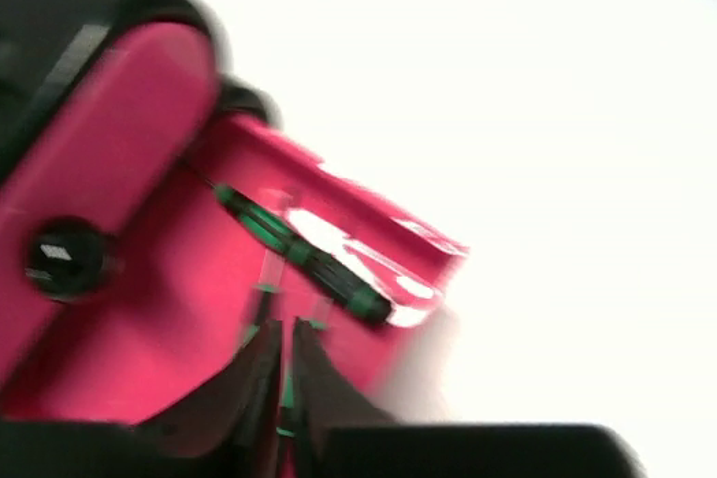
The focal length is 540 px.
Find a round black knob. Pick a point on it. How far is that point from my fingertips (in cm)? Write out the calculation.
Where the fingertips would meet: pixel (286, 333), depth ~ 14.9 cm
Round black knob: pixel (70, 259), depth ~ 17.9 cm
Ahead = object depth - fingertip depth = 17.9 - 14.9 = 3.0 cm
Right of the fingertips ~ -7.4 cm
Down from the fingertips ~ -2.1 cm
Distance = sqrt(ahead**2 + right**2 + down**2) = sqrt(3.0**2 + (-7.4)**2 + (-2.1)**2) = 8.3 cm
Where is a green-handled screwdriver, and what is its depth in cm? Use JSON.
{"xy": [338, 282], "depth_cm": 23.5}
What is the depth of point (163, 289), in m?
0.261
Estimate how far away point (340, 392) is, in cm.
9.3
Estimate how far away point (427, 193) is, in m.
0.310
